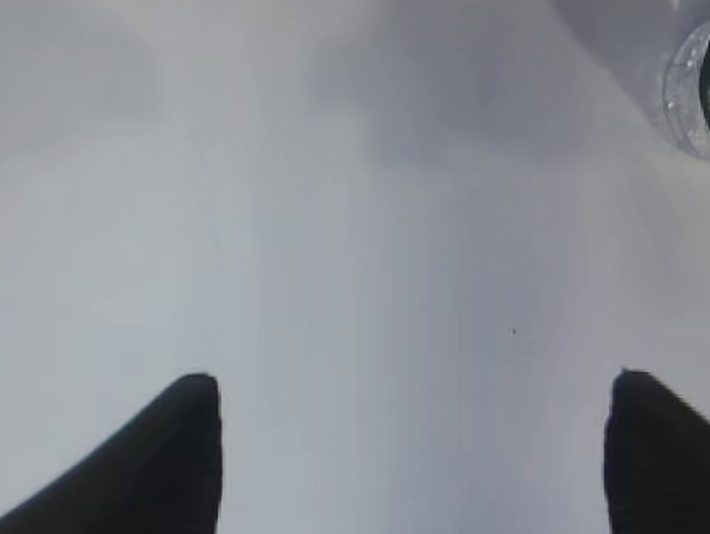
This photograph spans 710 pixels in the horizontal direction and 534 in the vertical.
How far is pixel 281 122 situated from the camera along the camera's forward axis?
0.27 m

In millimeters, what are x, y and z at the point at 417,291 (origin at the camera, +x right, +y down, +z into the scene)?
(22, 9, 280)

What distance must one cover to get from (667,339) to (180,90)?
0.653ft

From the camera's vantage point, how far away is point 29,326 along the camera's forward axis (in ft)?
0.86

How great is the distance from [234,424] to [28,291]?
3.12 inches

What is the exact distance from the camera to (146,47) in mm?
258

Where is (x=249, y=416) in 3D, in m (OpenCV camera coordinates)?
(-0.036, 0.051, 0.275)

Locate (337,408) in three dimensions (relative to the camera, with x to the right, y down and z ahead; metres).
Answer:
(-0.006, 0.049, 0.279)

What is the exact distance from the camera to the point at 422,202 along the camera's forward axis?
0.28m

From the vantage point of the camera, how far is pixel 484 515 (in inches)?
11.48

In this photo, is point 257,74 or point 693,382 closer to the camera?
point 257,74

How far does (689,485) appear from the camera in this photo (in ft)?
0.29

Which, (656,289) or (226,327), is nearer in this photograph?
(226,327)

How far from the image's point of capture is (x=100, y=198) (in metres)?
0.26

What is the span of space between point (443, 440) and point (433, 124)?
4.45 inches

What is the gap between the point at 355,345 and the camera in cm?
27.8

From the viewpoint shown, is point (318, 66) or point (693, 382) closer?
point (318, 66)

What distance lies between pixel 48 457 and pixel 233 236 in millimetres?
92

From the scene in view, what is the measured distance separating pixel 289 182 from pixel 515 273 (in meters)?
0.09

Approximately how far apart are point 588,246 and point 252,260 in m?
0.12

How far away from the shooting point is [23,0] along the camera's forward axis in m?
0.25
